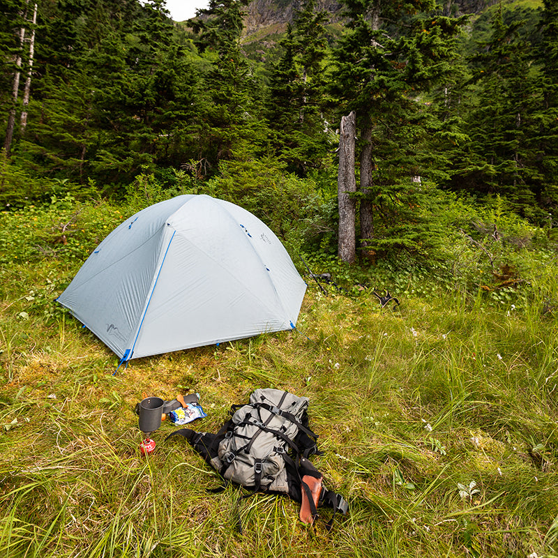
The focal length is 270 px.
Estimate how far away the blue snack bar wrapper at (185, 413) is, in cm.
239.6
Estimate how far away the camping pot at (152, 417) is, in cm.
221.1
